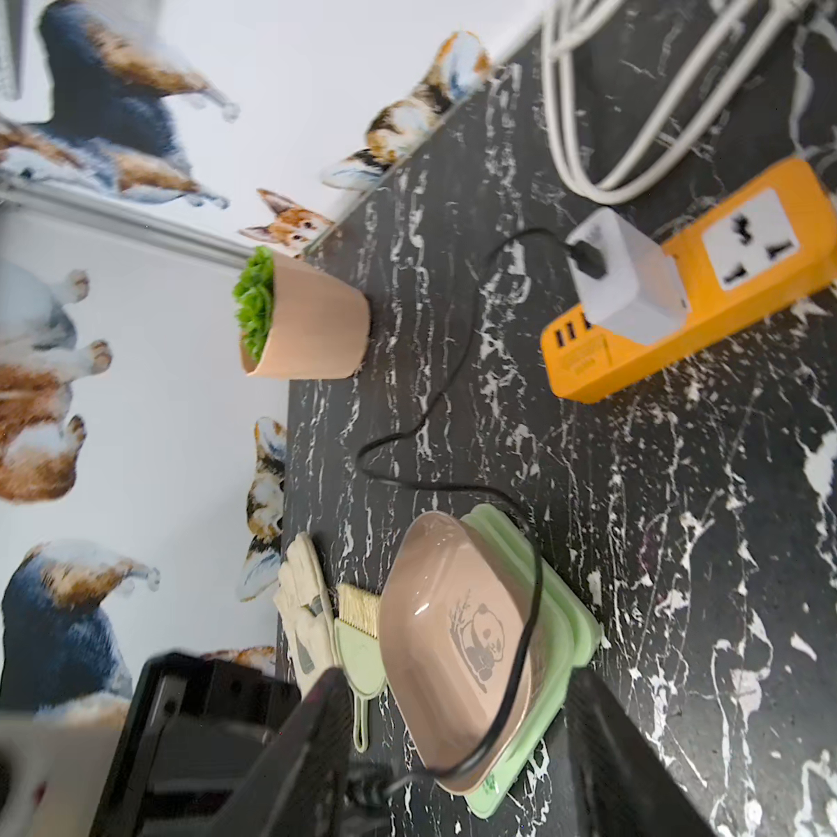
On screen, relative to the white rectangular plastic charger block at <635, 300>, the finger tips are lower.
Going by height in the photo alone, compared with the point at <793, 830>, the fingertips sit higher.
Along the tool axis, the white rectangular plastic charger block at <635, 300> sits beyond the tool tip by 6 inches.
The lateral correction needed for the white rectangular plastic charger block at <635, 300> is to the right.
